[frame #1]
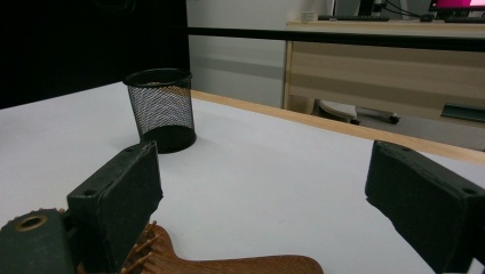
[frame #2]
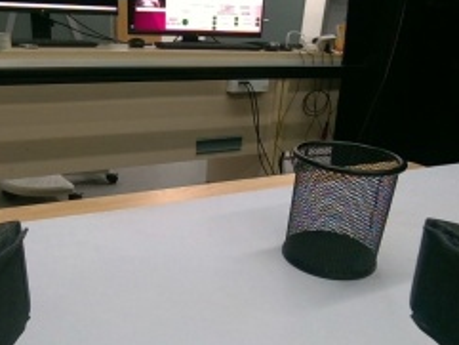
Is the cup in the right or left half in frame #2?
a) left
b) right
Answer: b
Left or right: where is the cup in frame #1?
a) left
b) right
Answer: a
